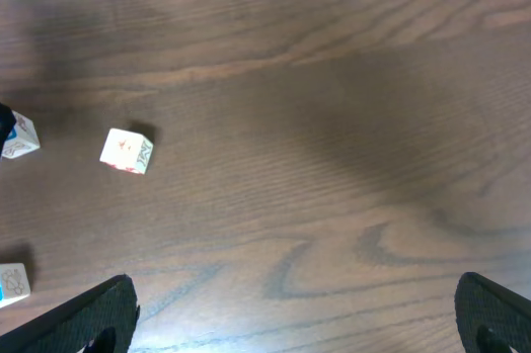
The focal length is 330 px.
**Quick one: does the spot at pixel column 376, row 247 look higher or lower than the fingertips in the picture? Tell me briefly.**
The spot at pixel column 376, row 247 is higher in the picture.

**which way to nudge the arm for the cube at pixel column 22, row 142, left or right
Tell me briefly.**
Left, I think.

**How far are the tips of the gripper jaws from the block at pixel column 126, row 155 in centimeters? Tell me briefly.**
Looks like 24.3cm.

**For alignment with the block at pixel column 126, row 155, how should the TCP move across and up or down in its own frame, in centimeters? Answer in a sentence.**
You'd move 14.4cm to the left and 2.6cm down.

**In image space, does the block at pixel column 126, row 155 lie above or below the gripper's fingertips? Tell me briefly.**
In the image, the block at pixel column 126, row 155 is above the gripper's fingertips.

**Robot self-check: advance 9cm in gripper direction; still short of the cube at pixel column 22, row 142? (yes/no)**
yes

